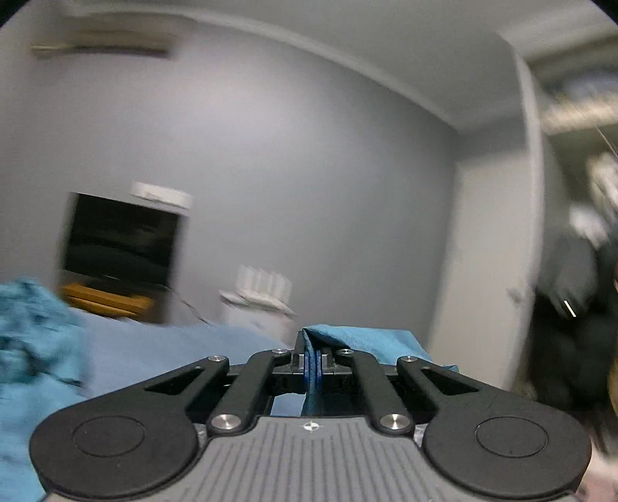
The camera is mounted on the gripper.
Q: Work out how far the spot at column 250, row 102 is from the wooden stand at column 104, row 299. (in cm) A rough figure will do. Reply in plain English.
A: The straight-line distance between the spot at column 250, row 102 and the wooden stand at column 104, row 299 is 179 cm.
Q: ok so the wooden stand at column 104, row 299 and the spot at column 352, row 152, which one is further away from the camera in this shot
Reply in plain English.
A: From the camera's viewpoint, the farther of the wooden stand at column 104, row 299 and the spot at column 352, row 152 is the spot at column 352, row 152.
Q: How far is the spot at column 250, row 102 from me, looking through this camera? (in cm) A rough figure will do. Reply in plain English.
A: Measured from the camera, the spot at column 250, row 102 is 205 cm away.
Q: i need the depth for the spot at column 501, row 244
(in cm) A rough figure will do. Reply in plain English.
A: The range from the camera to the spot at column 501, row 244 is 217 cm.
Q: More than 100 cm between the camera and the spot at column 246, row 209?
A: yes
